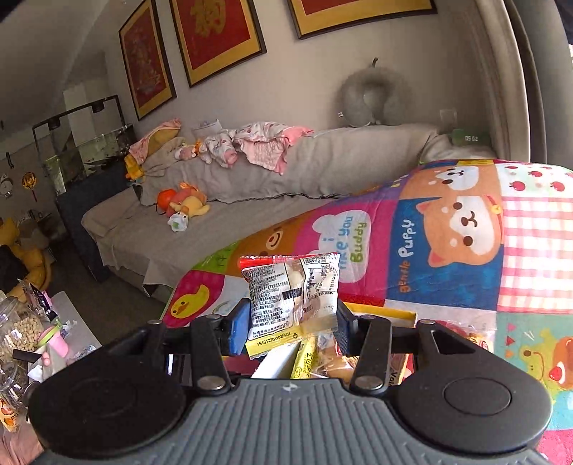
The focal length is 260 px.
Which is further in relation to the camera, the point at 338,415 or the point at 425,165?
the point at 425,165

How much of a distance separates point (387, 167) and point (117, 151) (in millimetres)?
2512

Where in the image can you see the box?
(380, 311)

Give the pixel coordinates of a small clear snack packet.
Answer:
(292, 293)

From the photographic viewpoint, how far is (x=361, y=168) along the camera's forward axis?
39.83 inches

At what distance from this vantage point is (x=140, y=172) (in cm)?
195.1

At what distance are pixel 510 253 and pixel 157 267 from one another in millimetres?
1238

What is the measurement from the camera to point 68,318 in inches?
31.68

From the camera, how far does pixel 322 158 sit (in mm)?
1097

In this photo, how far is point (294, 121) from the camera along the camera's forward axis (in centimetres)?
132.2

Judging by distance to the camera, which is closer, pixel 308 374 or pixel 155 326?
pixel 155 326

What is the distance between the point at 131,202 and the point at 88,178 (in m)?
0.49

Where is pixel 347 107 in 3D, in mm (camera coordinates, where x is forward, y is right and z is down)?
(1063, 244, -587)

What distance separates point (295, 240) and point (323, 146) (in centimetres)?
68.3

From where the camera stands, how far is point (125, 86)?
193.8 cm

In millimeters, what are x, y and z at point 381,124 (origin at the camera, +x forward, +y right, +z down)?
(1006, 378, -485)

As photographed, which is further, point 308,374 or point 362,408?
point 308,374

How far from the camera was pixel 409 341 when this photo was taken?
8.3cm

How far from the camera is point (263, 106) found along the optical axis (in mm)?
1378

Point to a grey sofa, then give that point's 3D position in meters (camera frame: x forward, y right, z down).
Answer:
(251, 215), at (1.218, -0.185, -0.116)
